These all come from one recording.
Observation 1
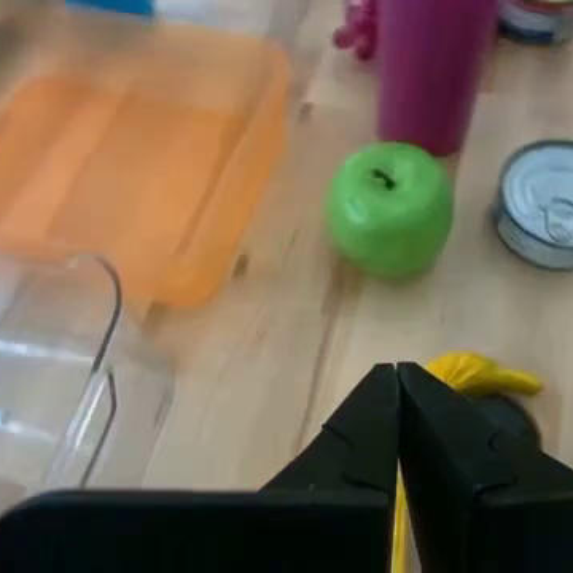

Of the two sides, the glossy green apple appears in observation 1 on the right.
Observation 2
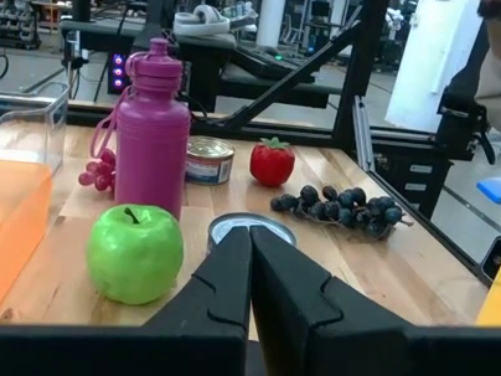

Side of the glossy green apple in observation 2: left.
